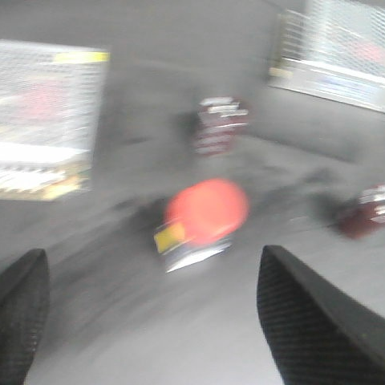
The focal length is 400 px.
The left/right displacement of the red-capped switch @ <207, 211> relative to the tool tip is 3.3 centimetres right.
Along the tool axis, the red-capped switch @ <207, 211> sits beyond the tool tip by 12.0 centimetres.
